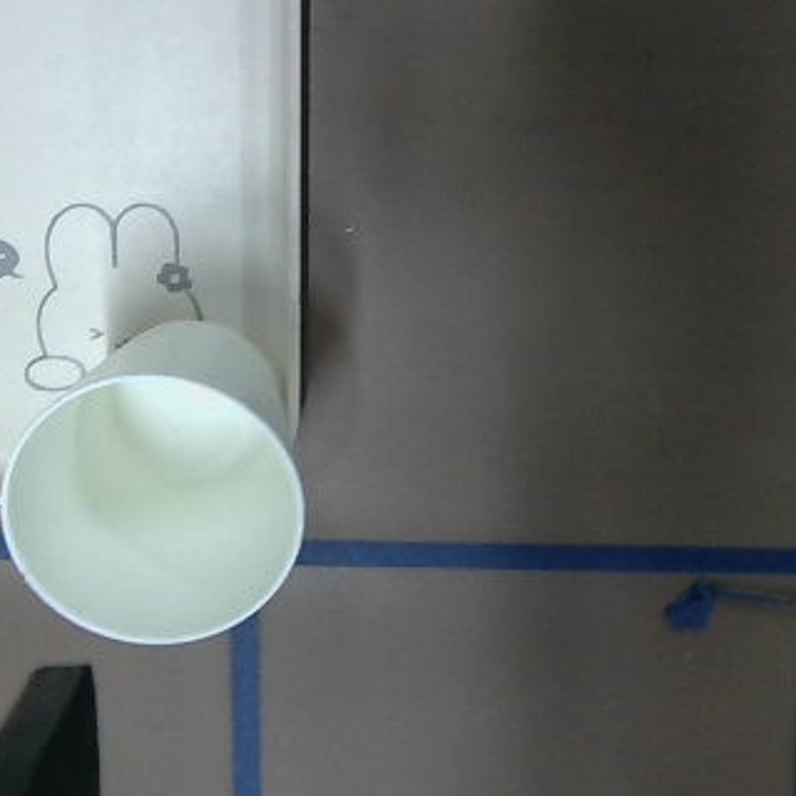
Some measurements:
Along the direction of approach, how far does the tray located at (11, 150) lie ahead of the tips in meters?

Around 0.206 metres.

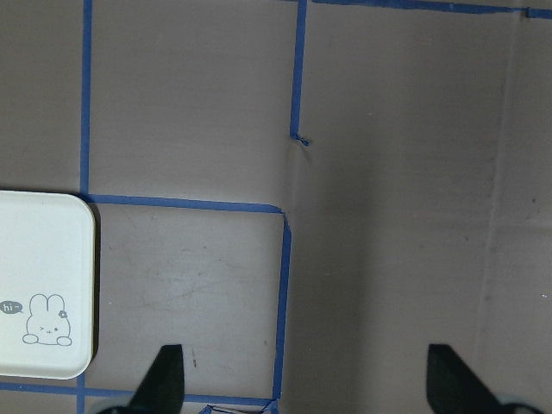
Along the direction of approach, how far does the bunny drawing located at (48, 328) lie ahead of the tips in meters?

Around 0.309 metres.

